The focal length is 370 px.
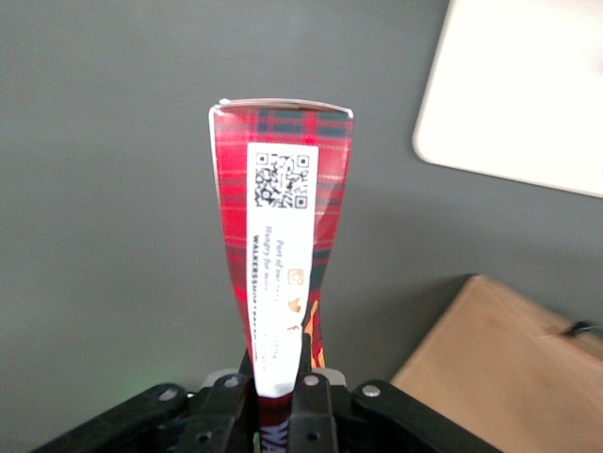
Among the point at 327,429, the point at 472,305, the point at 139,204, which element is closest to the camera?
the point at 327,429

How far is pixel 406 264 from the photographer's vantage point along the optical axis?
22.64 inches

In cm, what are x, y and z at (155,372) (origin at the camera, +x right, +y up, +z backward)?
(-27.4, -26.0, -67.1)

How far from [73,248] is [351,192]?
0.46 meters

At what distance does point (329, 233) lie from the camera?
0.355ft

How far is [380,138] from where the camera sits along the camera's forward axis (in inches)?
20.26

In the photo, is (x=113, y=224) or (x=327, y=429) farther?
(x=113, y=224)

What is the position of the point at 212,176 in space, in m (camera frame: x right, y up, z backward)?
(-0.137, 0.081, -0.547)

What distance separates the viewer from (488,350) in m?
0.45

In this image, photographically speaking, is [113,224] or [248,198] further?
[113,224]

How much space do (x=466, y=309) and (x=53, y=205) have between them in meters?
0.66

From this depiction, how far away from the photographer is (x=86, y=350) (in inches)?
26.15

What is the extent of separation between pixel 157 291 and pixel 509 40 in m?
0.63

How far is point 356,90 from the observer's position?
496 millimetres

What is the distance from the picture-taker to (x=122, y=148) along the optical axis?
1.770 ft

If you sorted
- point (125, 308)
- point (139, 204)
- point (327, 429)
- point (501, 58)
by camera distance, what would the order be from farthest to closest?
point (125, 308) > point (139, 204) > point (501, 58) > point (327, 429)

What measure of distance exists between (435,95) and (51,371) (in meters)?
0.81

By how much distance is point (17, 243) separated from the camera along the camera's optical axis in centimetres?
60.0

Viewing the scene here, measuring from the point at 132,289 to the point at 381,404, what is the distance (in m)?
0.60

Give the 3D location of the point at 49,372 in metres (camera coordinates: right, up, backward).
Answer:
(-0.481, -0.265, -0.686)

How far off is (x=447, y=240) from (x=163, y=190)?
44.0cm

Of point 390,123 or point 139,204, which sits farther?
point 139,204

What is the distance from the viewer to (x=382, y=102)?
49.9cm
